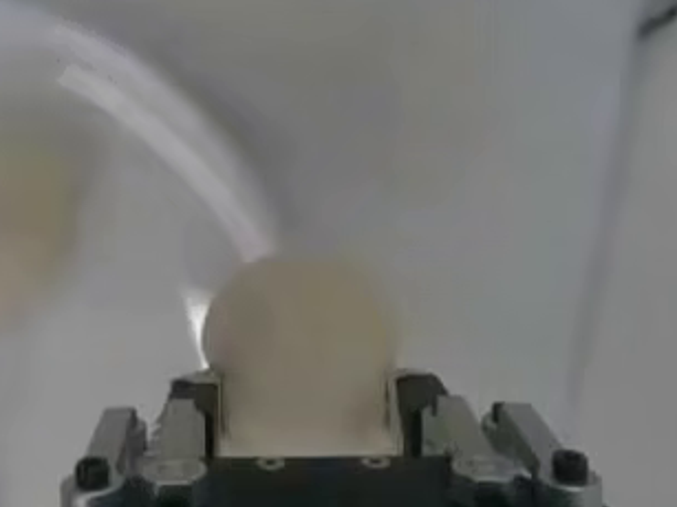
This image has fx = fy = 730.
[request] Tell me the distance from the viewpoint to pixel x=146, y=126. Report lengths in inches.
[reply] 12.4 inches
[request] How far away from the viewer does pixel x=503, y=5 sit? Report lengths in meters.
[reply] 0.419 meters
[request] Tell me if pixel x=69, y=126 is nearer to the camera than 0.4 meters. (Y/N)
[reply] Y
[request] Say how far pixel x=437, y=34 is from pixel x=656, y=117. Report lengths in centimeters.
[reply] 16.1 centimeters
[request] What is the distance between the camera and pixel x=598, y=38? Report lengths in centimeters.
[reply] 44.8 centimeters
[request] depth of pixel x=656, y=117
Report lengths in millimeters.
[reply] 468 millimeters
